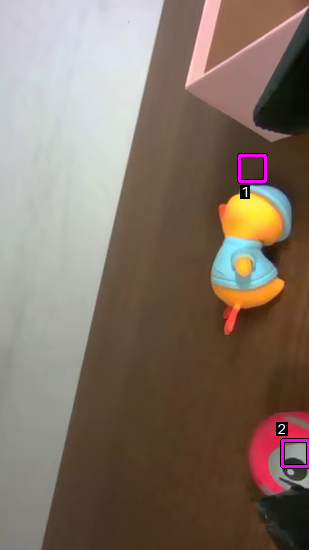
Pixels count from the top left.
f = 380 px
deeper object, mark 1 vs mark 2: mark 1
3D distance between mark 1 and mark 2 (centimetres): 26.5
